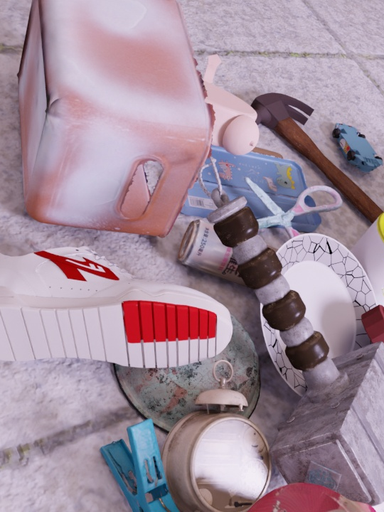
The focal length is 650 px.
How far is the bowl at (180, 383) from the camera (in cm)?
64.0
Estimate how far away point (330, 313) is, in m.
0.714
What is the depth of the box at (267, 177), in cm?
85.3
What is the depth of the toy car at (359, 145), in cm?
101.7
